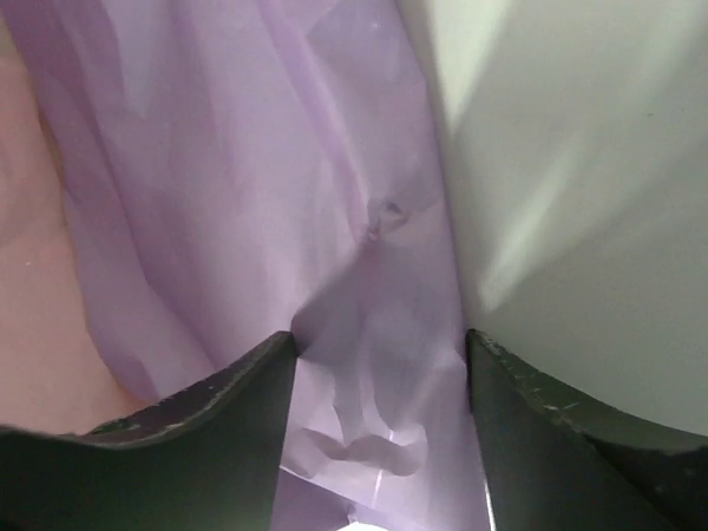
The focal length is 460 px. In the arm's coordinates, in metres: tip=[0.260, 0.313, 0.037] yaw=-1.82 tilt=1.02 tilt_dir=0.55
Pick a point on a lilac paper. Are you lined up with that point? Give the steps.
Lilac paper: pixel (248, 144)
Where the gripper would land if lowered straight down: (379, 338)
Gap right in the picture ~ -0.039 m
Gap up in the picture ~ 0.061 m
Picture right, in the arm's axes = (cos(yaw), sin(yaw)) = (cos(-1.82), sin(-1.82)) = (-0.247, -0.969)
Picture up, in the arm's axes = (-sin(yaw), cos(yaw)) = (0.969, -0.247)
Move = gap right * picture right + gap up * picture up = -0.039 * (-0.247, -0.969) + 0.061 * (0.969, -0.247) = (0.069, 0.023) m
Goal = tip + move = (0.260, 0.313) + (0.069, 0.023) = (0.329, 0.336) m
Length of the move = sqrt(0.069**2 + 0.023**2) = 0.073 m
Lined up (within 0.02 m)? 0.073 >= 0.02, so no
